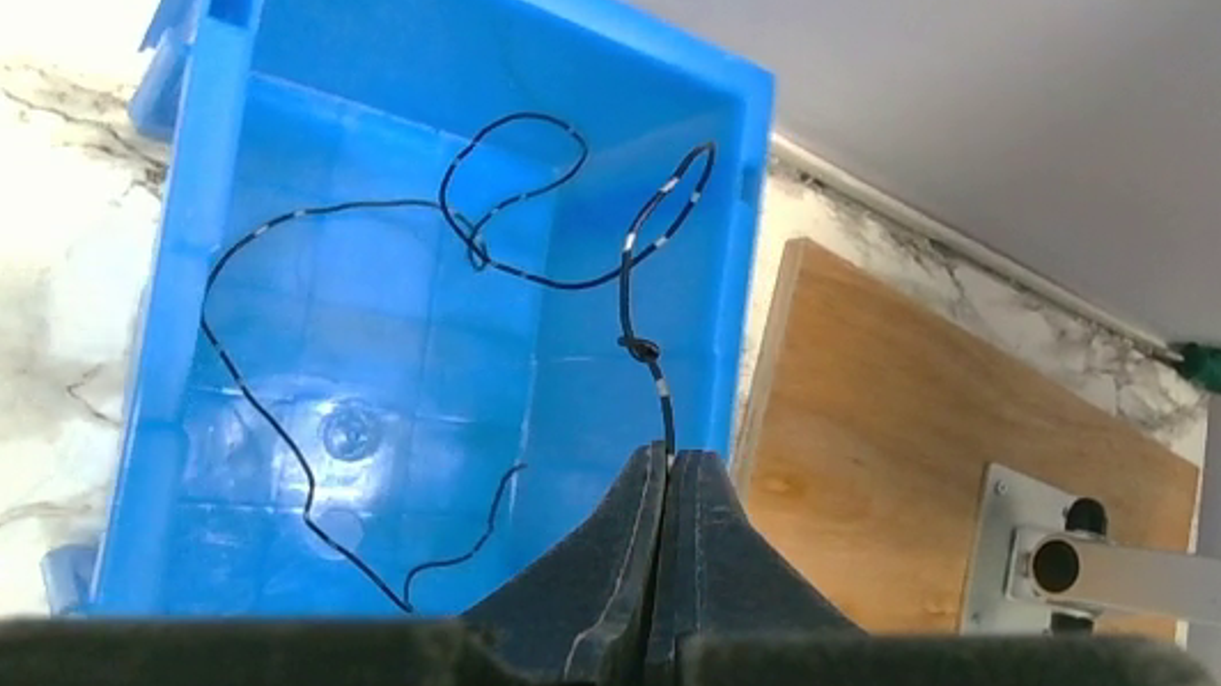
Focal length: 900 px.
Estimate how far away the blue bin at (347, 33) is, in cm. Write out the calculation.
True span ~ 14.9 cm
Edges: (163, 220), (748, 271)
Span in the image = sqrt((748 - 163)**2 + (271 - 220)**2) = 587 px
Distance = focal length * true span / span in the image = 900 * 14.9 / 587 = 22.8 cm
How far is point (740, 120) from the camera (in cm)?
26.6
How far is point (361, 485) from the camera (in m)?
0.303
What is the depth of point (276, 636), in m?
0.034
